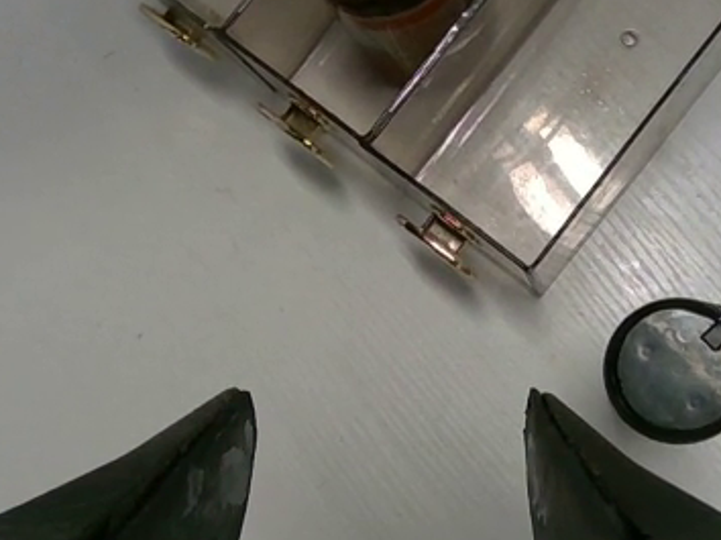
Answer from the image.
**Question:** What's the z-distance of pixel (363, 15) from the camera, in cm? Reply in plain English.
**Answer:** From the lens, pixel (363, 15) is about 30.0 centimeters away.

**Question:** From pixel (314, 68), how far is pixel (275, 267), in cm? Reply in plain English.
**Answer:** distance from pixel (314, 68) to pixel (275, 267) is roughly 9.5 centimeters

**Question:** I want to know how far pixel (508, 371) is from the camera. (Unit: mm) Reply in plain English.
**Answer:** Measured from the camera, pixel (508, 371) is 330 millimeters away.

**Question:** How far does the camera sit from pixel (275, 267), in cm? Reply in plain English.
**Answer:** The distance from the camera to pixel (275, 267) is 37.1 centimeters.

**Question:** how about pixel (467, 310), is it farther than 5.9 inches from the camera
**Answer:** yes

